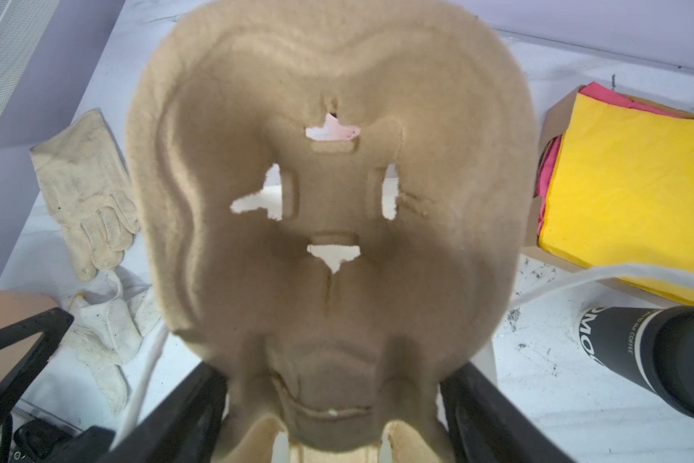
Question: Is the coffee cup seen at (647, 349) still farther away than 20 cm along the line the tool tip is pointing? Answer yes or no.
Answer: no

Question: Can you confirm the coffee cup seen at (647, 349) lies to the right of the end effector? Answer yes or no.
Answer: yes

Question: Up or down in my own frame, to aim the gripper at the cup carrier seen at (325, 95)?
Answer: Go up.

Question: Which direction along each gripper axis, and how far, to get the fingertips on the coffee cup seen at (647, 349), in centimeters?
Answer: Shift 28.9 cm to the right, 13.5 cm down and 10.7 cm forward.

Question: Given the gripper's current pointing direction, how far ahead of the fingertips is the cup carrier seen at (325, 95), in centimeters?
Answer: 0.7 cm from the fingertips.

